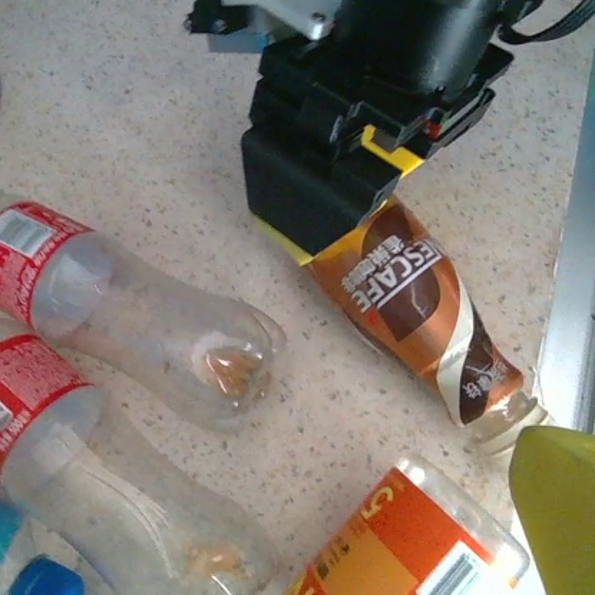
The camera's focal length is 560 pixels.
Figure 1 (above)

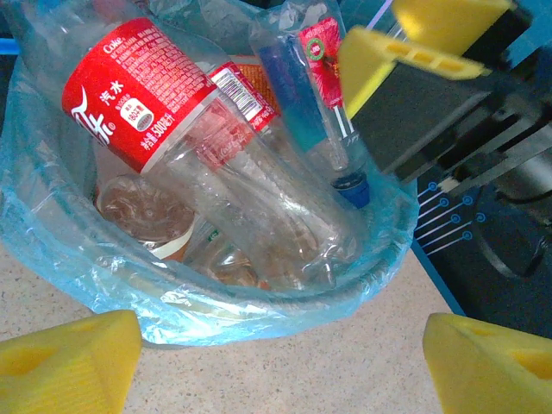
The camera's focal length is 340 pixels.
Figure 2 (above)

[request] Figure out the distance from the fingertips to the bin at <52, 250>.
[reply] about 10 centimetres
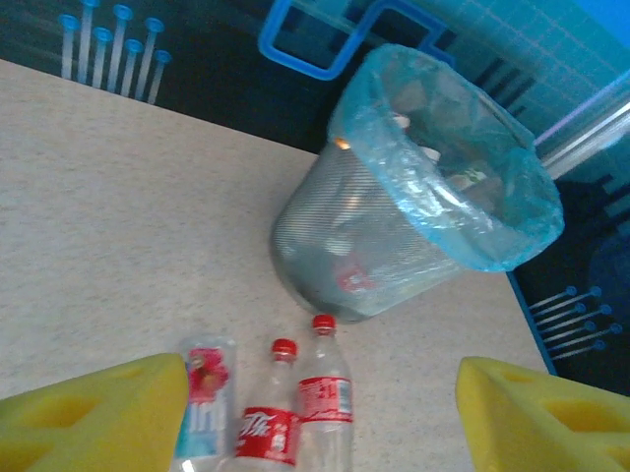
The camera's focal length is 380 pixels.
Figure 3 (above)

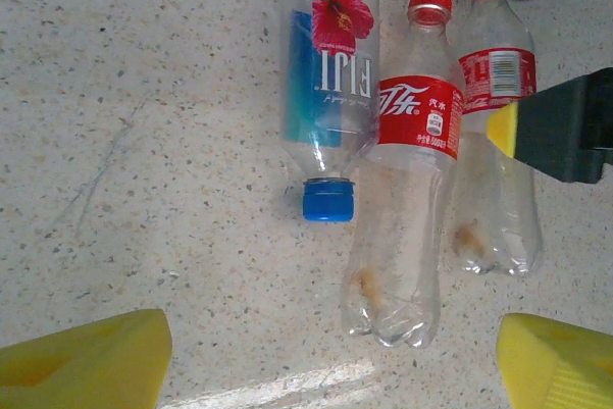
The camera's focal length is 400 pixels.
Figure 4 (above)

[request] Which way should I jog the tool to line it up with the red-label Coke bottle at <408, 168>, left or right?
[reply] right
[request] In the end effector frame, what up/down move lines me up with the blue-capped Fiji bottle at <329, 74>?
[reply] up 3 centimetres
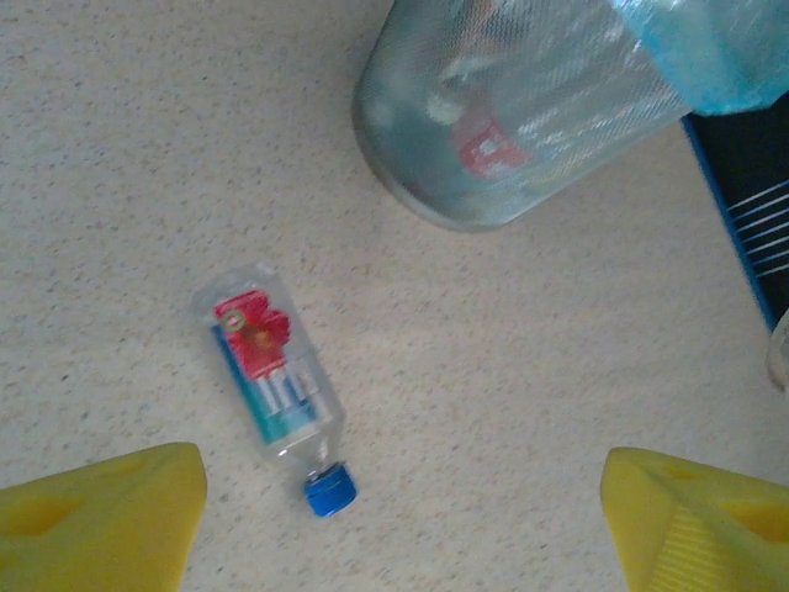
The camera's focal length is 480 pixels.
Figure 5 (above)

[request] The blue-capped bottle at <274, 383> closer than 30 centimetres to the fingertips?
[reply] yes
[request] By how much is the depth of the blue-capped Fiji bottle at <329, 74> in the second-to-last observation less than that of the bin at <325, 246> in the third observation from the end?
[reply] 23 centimetres
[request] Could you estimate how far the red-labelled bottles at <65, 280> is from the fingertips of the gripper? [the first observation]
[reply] about 20 centimetres
